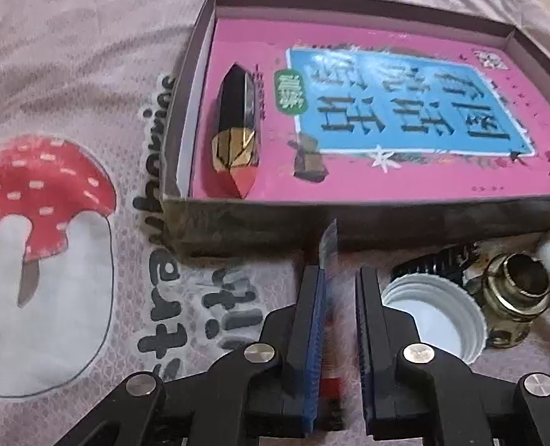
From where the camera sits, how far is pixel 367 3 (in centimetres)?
29.3

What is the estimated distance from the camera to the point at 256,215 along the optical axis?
156mm

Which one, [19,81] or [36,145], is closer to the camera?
[36,145]

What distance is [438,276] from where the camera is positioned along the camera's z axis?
168 mm

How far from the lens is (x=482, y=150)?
0.22 metres

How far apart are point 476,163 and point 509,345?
4.55 inches

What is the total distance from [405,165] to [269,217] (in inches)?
3.81

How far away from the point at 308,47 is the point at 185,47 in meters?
0.10

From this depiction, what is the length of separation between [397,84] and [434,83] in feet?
0.11

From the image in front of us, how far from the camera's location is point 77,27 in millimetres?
266

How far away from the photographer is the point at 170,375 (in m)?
0.14

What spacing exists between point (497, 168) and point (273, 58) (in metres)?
0.18

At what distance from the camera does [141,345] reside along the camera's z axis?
5.75 inches

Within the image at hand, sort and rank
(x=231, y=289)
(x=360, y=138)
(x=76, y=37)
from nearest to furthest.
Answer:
(x=231, y=289) < (x=360, y=138) < (x=76, y=37)

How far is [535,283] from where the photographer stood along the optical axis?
146 mm

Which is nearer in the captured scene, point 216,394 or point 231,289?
point 216,394

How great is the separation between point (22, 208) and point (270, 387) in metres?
0.16

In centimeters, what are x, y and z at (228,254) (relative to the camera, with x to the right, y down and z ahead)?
(-2.1, 1.4, 17.2)

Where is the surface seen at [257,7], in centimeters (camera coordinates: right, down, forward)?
(-2.1, -18.1, 29.2)

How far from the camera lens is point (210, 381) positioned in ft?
0.26

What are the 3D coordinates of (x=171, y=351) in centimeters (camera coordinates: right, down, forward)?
(-4.3, 5.2, 14.7)

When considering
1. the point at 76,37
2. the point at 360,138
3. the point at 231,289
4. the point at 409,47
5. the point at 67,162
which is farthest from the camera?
the point at 409,47
